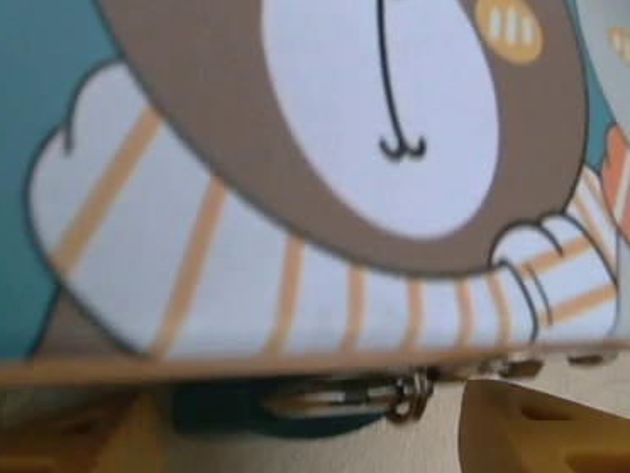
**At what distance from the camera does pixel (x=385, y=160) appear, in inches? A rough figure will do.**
About 2 in

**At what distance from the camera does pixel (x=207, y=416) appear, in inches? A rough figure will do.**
About 4 in

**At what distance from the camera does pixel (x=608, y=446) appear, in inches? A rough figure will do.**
About 3 in

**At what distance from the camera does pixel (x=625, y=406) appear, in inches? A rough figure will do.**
About 7 in

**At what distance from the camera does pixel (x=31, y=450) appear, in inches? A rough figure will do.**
About 3 in

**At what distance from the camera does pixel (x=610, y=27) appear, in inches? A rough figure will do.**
About 3 in

